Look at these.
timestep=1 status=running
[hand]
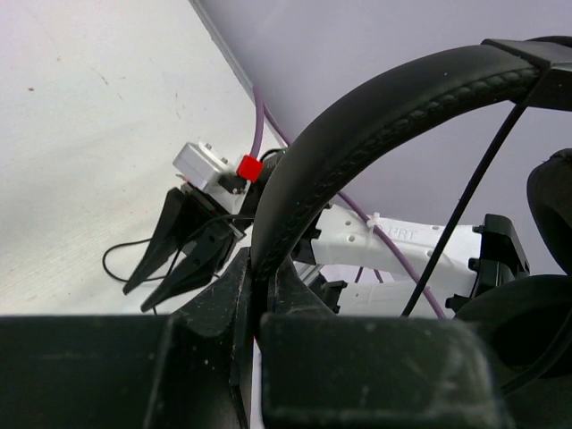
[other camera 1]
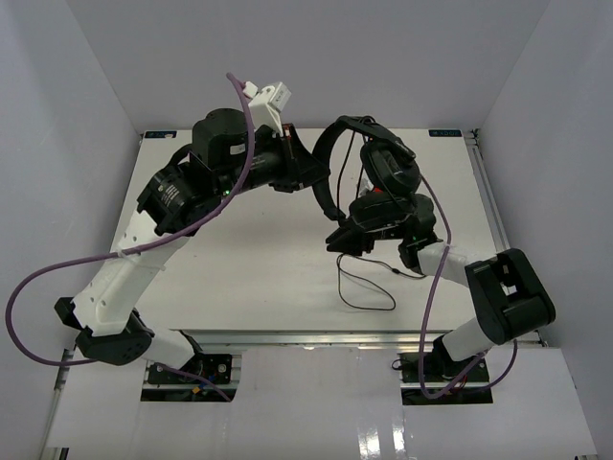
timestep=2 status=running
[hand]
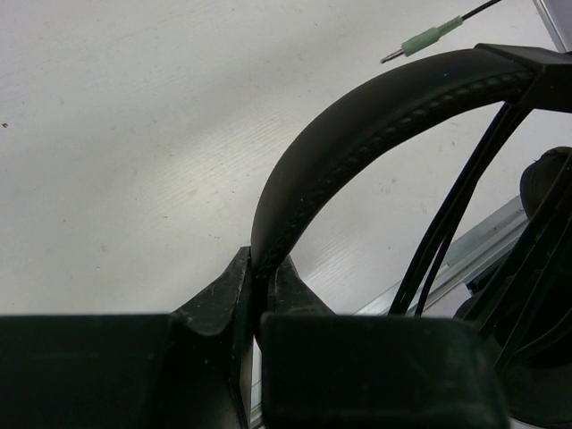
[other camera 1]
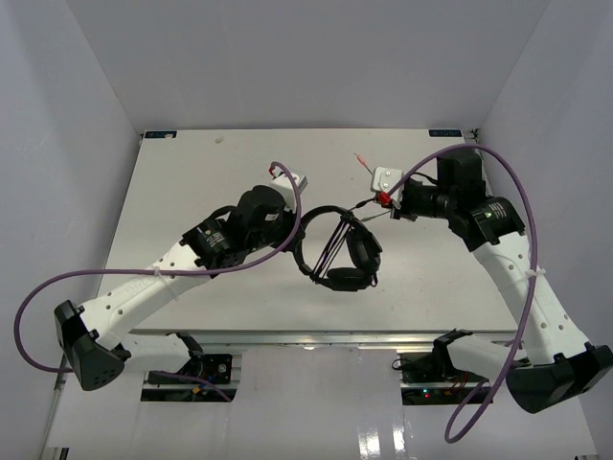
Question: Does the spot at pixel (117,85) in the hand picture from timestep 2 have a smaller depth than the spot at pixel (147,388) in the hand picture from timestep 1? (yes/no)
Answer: No

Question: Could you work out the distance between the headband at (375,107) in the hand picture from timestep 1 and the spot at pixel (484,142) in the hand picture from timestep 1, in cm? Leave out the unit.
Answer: 62.2

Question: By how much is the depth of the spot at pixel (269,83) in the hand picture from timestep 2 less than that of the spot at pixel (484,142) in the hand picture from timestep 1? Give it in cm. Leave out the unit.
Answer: 21.1

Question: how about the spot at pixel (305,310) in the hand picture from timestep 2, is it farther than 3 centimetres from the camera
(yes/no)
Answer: Yes

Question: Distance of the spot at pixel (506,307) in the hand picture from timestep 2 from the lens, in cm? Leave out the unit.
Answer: 17.4

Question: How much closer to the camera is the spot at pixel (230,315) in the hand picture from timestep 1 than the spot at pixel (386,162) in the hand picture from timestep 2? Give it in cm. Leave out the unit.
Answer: 34.2

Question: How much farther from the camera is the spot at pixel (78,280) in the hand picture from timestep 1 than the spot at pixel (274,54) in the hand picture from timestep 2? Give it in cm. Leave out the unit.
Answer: 9.4

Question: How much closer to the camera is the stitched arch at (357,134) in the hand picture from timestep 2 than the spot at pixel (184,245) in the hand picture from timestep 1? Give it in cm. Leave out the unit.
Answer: 29.6

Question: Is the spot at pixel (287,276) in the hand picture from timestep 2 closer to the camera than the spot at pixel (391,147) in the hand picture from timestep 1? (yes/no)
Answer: No

